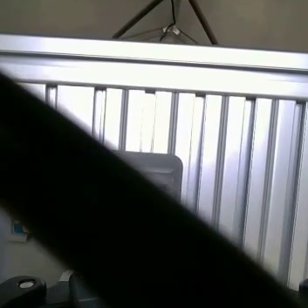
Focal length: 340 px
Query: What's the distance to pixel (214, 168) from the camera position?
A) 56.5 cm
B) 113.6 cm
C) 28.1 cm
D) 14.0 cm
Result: C) 28.1 cm
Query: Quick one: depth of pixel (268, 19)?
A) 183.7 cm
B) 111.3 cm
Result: B) 111.3 cm
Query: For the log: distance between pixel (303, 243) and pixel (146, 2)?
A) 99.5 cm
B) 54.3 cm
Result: A) 99.5 cm
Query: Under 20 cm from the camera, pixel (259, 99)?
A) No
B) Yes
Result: A) No
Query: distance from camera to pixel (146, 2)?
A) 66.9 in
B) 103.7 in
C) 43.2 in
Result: C) 43.2 in
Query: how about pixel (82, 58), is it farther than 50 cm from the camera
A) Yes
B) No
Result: B) No
